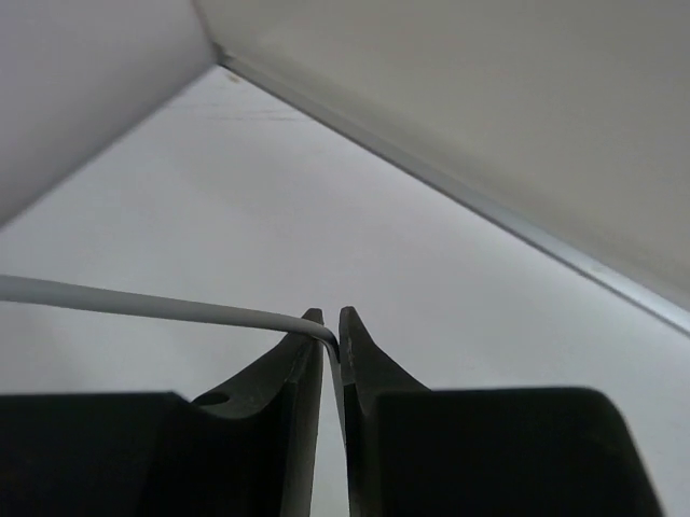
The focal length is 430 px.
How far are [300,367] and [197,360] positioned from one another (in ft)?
1.44

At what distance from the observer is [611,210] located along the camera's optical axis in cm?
43.2

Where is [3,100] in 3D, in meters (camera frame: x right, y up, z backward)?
(-0.514, 0.241, -0.631)

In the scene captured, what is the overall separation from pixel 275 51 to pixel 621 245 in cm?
56.8

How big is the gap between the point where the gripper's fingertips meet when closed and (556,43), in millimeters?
334

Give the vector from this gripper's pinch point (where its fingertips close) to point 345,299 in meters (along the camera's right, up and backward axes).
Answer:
(0.003, -0.025, -0.350)

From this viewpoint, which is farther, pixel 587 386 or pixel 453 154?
pixel 453 154

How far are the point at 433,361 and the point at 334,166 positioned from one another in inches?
12.03

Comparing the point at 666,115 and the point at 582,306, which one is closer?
the point at 666,115

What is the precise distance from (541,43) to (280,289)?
1.202 feet

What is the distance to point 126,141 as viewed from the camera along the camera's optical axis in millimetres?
698

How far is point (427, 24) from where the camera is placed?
1.407 ft

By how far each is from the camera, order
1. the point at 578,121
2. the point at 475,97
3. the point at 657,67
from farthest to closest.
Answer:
the point at 475,97 > the point at 578,121 > the point at 657,67

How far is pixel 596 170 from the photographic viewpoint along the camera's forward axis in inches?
16.14

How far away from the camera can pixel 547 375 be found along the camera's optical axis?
16.74 inches

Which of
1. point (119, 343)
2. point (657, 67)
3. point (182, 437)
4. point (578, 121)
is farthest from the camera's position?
point (119, 343)

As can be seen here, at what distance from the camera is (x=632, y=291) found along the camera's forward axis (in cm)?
45.8

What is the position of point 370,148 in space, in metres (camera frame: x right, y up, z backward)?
(0.033, 0.164, -0.614)

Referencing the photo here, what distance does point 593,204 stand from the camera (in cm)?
44.3

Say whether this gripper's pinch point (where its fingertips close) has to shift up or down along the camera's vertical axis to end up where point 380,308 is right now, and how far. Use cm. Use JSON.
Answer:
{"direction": "down", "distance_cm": 3.4}

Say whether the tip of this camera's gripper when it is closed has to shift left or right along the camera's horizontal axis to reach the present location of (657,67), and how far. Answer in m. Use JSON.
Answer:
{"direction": "right", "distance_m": 0.232}

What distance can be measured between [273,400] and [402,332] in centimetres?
40.8

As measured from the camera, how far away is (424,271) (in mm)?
502

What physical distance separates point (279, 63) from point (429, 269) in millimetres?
442

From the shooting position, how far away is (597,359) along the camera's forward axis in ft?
1.40

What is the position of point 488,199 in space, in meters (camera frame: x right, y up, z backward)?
(0.181, 0.079, -0.542)
